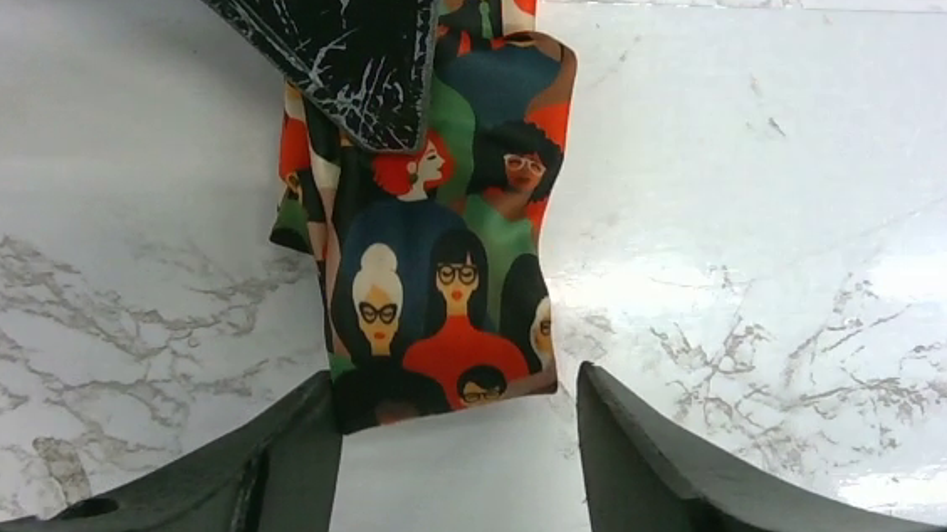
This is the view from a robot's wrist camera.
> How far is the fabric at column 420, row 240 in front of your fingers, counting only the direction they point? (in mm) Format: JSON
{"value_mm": 7}
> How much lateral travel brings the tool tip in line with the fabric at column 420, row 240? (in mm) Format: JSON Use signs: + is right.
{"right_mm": -7}
